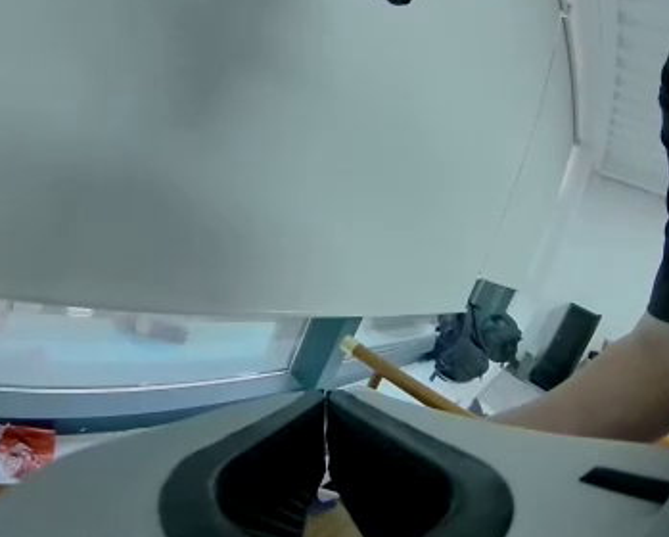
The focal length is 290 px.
Operator: The surface at [213, 279] and the surface at [568, 317]: which is further from the camera?
Robot: The more distant is the surface at [568, 317].
Operator: Estimate the camera's range to the surface at [485, 12]. Answer in inches.
Robot: Estimated at 24.2 inches.
Operator: the surface at [432, 77] further from lens than the surface at [514, 163]
(Y/N)
Robot: N.
Operator: Is the surface at [209, 365] more remote from the camera than the surface at [276, 221]? (Y/N)
Robot: Y.
Operator: What is the direct line distance between the surface at [432, 77] and the surface at [568, 317] (inches)?
Robot: Best guess: 141.2 inches.
Operator: What's the length of the vector from the surface at [514, 163] to the surface at [485, 12] (inches)?
Robot: It comes to 27.3 inches.
Operator: Could you work out the distance between the surface at [276, 221] and the surface at [209, 365] (inches)?
Robot: About 22.3 inches, straight-line.
